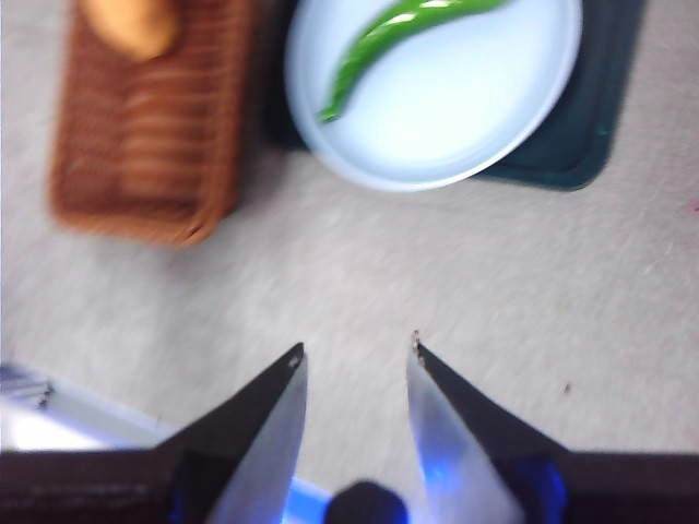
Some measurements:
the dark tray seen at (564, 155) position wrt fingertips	Right 132 mm, then up 20 mm, then forward 217 mm
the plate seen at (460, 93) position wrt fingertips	Right 71 mm, then up 56 mm, then forward 261 mm
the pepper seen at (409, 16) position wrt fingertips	Right 34 mm, then up 105 mm, then forward 271 mm
